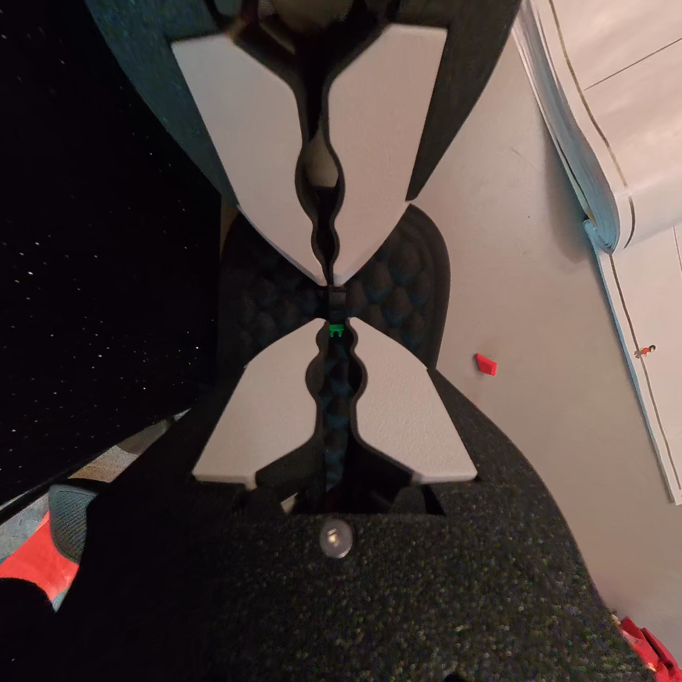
Compute the depth of pixel (350, 270) in camera coordinates.
(A) 6.5 centimeters
(B) 3.4 centimeters
(C) 12.4 centimeters
(D) 23.8 centimeters
C
Compute the depth of pixel (676, 114) in camera coordinates.
(A) 12.4 centimeters
(B) 6.6 centimeters
(C) 3.5 centimeters
(D) 23.3 centimeters
A
Compute the depth of pixel (668, 443) in camera coordinates.
(A) 17.7 centimeters
(B) 31.5 centimeters
(C) 10.0 centimeters
(D) 5.6 centimeters
A
Compute the depth of pixel (680, 483) in camera coordinates.
(A) 8.4 centimeters
(B) 18.3 centimeters
(C) 3.8 centimeters
B
